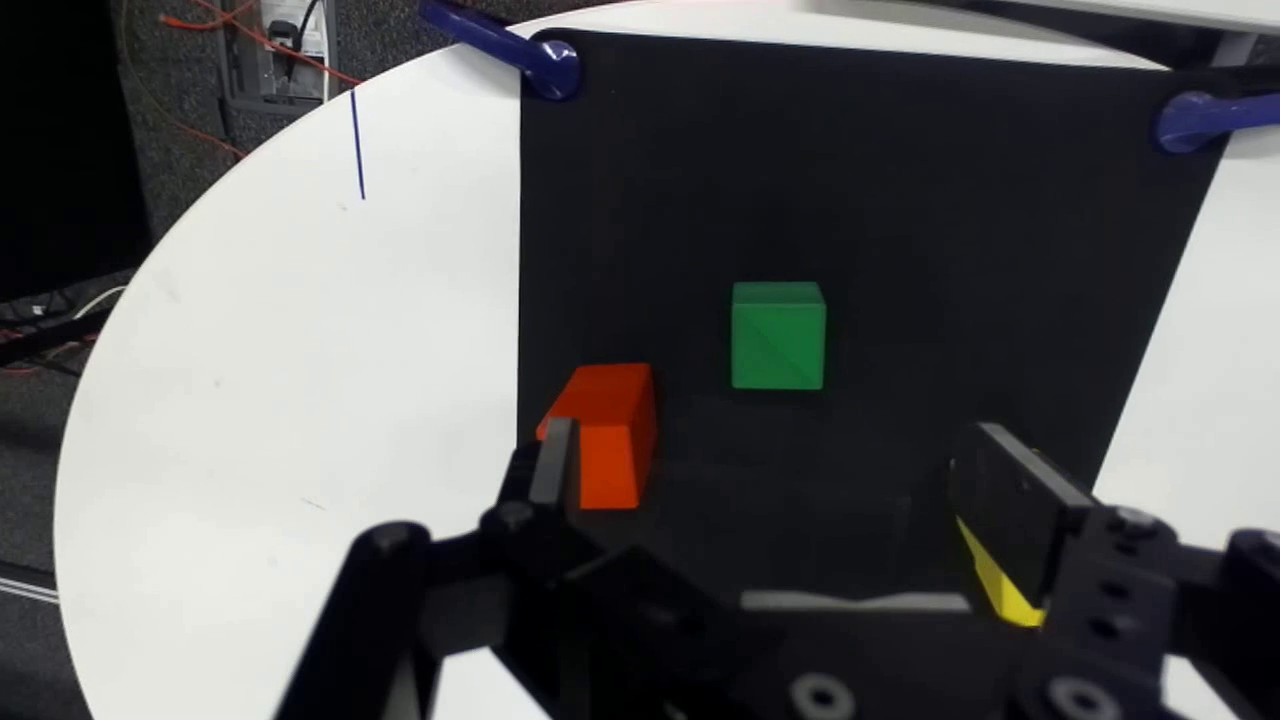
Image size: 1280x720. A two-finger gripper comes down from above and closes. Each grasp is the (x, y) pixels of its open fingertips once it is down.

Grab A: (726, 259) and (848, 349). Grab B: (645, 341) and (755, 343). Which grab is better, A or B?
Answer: A

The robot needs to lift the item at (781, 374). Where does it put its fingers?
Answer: [[715, 329], [838, 329]]

